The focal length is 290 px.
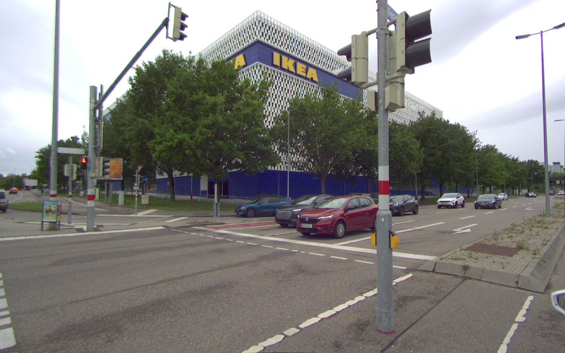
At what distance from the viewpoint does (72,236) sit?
415 inches

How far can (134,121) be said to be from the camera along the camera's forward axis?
32.7 metres

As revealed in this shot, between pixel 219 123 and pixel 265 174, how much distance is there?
21188 millimetres

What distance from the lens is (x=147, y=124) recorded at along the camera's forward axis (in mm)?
32012

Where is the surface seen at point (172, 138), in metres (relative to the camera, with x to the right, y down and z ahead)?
(-10.19, -3.47, 26.27)

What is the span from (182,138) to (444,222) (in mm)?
21636

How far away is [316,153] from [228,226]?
64.4ft

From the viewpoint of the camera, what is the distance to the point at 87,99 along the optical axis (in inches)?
504

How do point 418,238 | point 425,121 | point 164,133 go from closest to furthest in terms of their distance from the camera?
point 418,238 → point 164,133 → point 425,121

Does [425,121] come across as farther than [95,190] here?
Yes

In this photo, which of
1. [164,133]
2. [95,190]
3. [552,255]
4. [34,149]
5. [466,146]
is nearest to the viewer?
[552,255]

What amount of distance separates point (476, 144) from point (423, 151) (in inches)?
1309

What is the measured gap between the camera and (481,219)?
15637 millimetres

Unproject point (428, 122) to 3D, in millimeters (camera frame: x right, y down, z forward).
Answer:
(26286, -9825, 53062)

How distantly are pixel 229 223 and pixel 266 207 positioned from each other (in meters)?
7.36

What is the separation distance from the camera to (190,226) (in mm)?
13814

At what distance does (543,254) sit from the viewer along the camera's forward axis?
6.14 m

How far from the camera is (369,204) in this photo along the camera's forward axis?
11.9 metres

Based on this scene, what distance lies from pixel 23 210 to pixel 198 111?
15.8m

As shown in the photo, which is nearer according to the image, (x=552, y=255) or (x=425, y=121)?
(x=552, y=255)

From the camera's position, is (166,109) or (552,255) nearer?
(552,255)

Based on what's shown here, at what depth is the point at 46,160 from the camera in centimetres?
7489

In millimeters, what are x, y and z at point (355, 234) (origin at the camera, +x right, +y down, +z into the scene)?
(2615, 1967, 10728)
